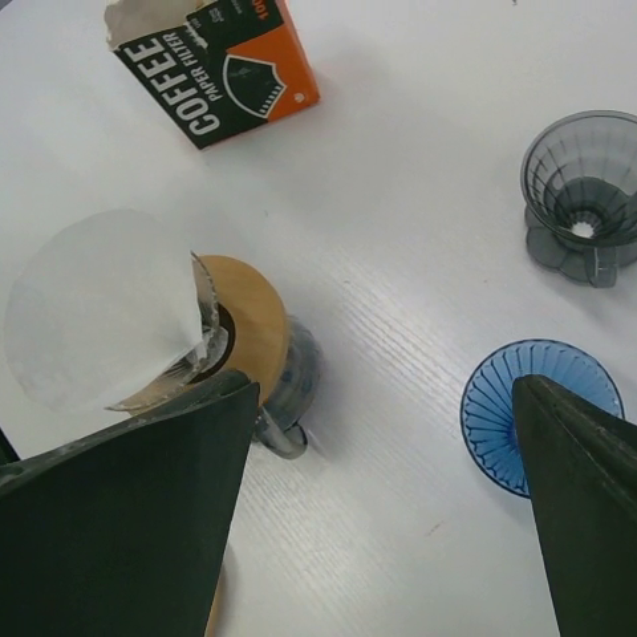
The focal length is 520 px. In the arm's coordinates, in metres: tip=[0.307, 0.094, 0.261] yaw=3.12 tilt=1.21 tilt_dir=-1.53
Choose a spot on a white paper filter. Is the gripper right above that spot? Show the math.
White paper filter: at (101, 311)
Spot straight below the gripper: (446, 450)
Gap right in the picture: about -0.153 m
Gap up in the picture: about 0.053 m
Picture right, in the arm's axes = (cos(yaw), sin(yaw)) = (cos(3.12), sin(3.12)) = (-1.000, 0.022)
Picture up, in the arm's axes = (-sin(yaw), cos(yaw)) = (-0.022, -1.000)
Move = gap right * picture right + gap up * picture up = -0.153 * (-1.000, 0.022) + 0.053 * (-0.022, -1.000) = (0.152, -0.056) m
New position = tip + move = (0.307, 0.094) + (0.152, -0.056) = (0.459, 0.038) m
Distance to move = sqrt(0.152^2 + (-0.056)^2) = 0.162 m
Lined up (within 0.02 m)? 0.162 >= 0.02, so no
